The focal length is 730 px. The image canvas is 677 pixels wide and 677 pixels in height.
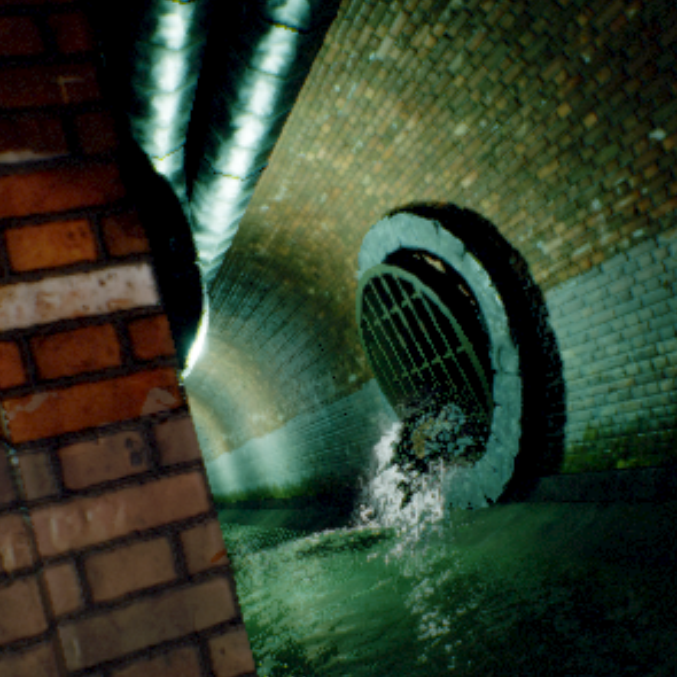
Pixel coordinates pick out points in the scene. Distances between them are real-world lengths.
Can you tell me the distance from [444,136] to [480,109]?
59cm

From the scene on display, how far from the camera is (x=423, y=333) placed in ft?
26.9

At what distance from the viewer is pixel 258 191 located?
9.14m

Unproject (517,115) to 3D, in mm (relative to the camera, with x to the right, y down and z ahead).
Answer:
(1450, -1762, 6107)

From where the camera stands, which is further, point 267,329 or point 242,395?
point 242,395

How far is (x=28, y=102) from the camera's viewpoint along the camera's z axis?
1317mm

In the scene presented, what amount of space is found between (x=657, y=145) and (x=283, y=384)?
1084cm

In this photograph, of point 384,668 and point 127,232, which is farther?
point 384,668

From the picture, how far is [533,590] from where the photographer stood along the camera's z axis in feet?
16.8

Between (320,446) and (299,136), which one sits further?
(320,446)

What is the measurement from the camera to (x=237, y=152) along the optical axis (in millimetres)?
5933

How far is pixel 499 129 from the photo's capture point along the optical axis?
6.35m

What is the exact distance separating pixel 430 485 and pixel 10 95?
8.15 meters

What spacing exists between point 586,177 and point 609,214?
0.35m

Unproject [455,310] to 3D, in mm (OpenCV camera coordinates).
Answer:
(1153, -243, 7216)

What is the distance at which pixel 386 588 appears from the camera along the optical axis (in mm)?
7178

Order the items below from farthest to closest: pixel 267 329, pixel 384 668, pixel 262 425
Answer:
pixel 262 425 → pixel 267 329 → pixel 384 668

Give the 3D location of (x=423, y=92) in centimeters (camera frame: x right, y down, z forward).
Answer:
(74, -209, 659)

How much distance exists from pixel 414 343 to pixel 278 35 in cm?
452

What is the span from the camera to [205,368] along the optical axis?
18.9 m

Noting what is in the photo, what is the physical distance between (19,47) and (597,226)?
17.0ft

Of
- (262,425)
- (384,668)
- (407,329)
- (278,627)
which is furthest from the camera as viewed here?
(262,425)

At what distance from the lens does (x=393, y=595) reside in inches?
267
